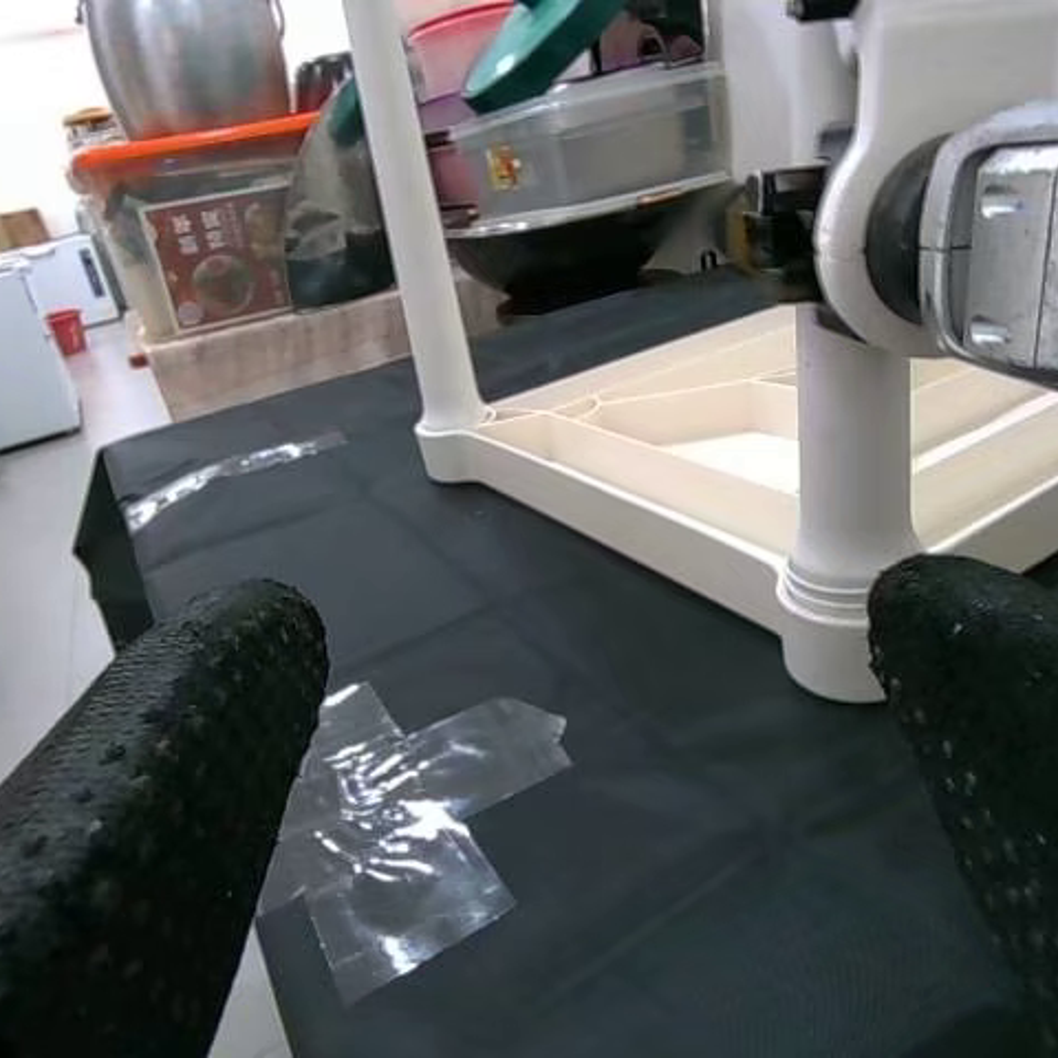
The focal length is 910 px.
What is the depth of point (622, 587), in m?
0.41
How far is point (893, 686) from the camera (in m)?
0.10
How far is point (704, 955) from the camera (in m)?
0.23
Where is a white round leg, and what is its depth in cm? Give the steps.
Location: (856, 406)
Opposite edges: (800, 502), (908, 510)
Span in pixels = sqrt((908 - 800)**2 + (510 - 502)**2) = 108 px
Physical span ~ 3.3 cm
Distance from the camera = focal length * physical span / span in pixels = 910 * 3.3 / 108 = 27.8 cm
